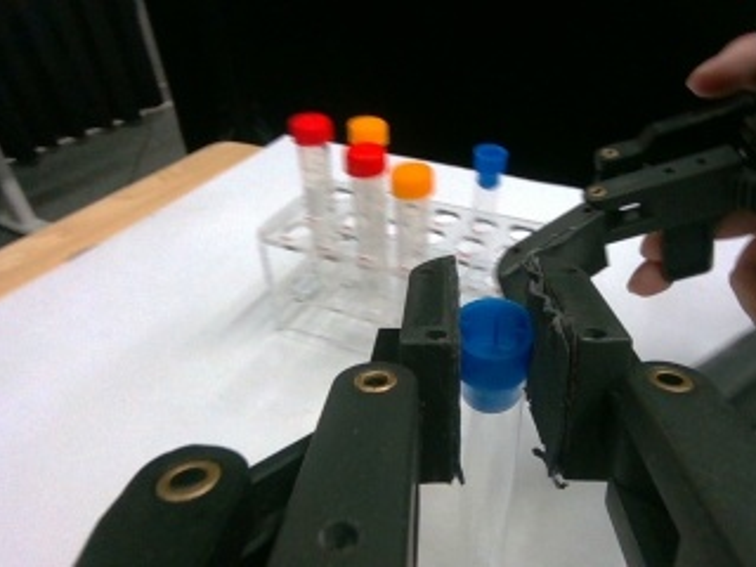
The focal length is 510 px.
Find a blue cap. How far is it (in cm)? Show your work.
Pixel: (497, 336)
Endpoints: (497, 298), (497, 412)
Span in the image = 412 − 298 = 114 px
Real span ≈ 2.0 cm
Distance from the camera = focal length × real span / span in the image = 510 × 2.0 / 114 = 8.9 cm
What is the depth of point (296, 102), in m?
1.259
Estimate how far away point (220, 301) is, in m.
0.350
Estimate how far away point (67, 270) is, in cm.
37.3
